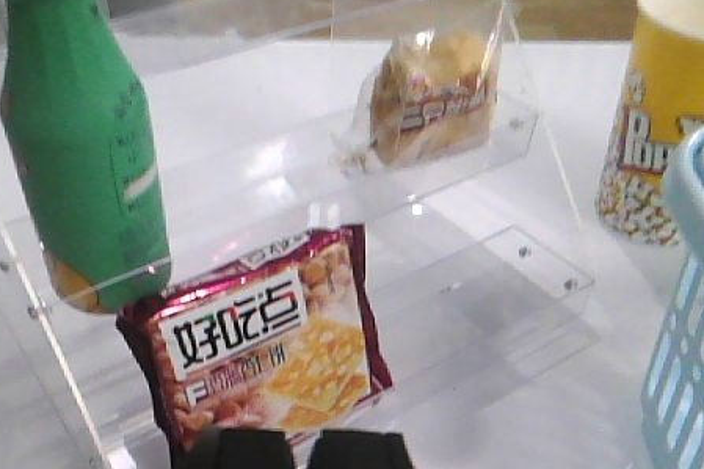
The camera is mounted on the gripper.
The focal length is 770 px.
Can you estimate how wide the maroon cracker packet actually is in cm? A rough figure will do. Answer in a sentence.
For the maroon cracker packet, the width is 13 cm.
Find the distance between the green bottle and the camera. Measure in cm. A rough figure will do. Answer in a sentence.
The z-distance from the camera to the green bottle is 33 cm.
